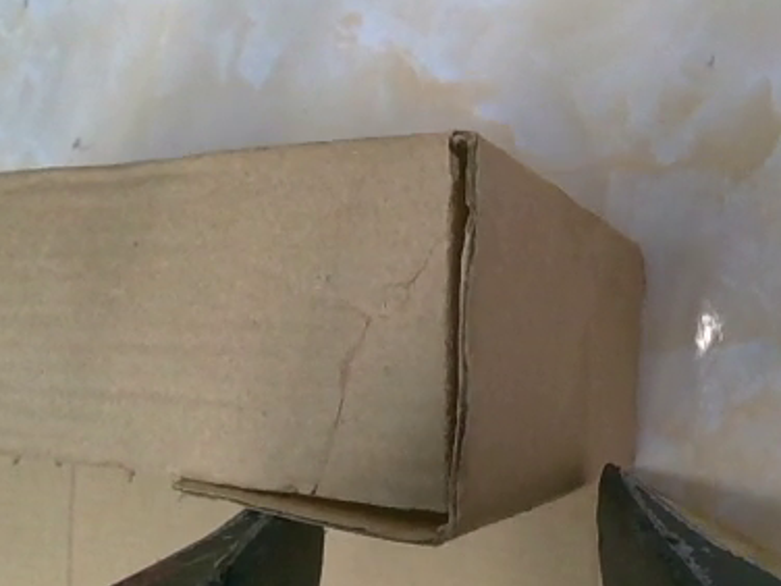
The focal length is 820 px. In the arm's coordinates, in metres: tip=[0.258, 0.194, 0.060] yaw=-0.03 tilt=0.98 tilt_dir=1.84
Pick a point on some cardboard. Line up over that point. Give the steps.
Cardboard: at (372, 337)
Where the gripper would land: (461, 491)
Error right in the image: about 0.008 m (measured parallel to the ground, though from here the point appears left of the landing spot)
Error up in the image: about 0.024 m
Image right, in the arm's axes = (cos(yaw), sin(yaw)) = (cos(-0.03), sin(-0.03)) = (1.000, -0.030)
Image up, in the arm's axes = (-sin(yaw), cos(yaw)) = (0.030, 1.000)
Move = error right * image right + error up * image up = 0.008 * (1.000, -0.030) + 0.024 * (0.030, 1.000) = (0.009, 0.024) m
Target = tip + move = (0.258, 0.194) + (0.009, 0.024) = (0.267, 0.218) m
Distance to move = sqrt(0.009^2 + 0.024^2) = 0.026 m
Already lined up (within 0.02 m)? 0.026 >= 0.02, so no
